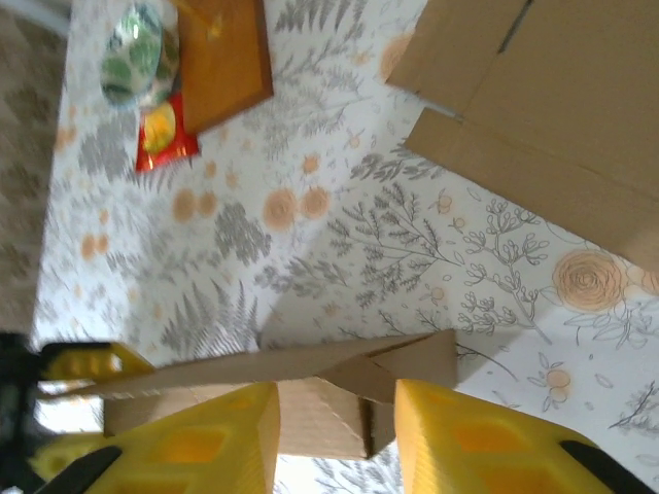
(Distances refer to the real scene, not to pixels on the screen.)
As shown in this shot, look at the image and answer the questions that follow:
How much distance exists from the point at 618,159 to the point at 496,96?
89 millimetres

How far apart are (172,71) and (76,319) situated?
37.9 centimetres

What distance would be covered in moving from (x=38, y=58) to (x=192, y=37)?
0.455 m

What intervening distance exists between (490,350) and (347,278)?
0.412ft

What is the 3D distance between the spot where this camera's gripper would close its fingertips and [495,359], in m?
0.217

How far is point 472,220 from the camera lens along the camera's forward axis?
292 mm

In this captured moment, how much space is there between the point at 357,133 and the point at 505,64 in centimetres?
12.6

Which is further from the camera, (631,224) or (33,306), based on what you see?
(33,306)

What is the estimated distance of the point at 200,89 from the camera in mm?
448

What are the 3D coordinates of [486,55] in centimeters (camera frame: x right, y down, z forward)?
(11.1, -13.8, 28.6)

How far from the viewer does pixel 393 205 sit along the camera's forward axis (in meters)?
0.327

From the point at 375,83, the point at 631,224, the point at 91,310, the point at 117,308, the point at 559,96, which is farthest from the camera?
the point at 91,310

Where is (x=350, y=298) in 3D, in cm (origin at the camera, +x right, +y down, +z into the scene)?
(1.5, 4.4, 33.9)

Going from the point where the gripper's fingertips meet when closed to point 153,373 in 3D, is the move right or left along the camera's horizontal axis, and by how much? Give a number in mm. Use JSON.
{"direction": "left", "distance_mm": 116}

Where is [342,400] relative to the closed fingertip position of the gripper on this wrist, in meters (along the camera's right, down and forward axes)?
(0.003, 0.030, 0.078)

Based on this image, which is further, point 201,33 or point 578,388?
point 201,33

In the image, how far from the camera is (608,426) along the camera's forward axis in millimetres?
237

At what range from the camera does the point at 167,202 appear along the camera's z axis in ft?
1.605

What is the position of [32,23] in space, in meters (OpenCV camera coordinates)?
(-0.536, -0.399, 0.711)

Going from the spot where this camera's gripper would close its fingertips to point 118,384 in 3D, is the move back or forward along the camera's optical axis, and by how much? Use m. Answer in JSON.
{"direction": "forward", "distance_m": 0.142}

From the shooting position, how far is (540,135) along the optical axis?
267 millimetres

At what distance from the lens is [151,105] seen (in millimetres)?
481

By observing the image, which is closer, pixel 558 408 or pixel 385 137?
pixel 558 408

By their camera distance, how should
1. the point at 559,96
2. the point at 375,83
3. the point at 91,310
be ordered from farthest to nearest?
the point at 91,310, the point at 375,83, the point at 559,96

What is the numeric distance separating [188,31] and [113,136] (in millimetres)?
201

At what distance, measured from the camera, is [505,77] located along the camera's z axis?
0.280 metres

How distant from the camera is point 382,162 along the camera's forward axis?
336 mm
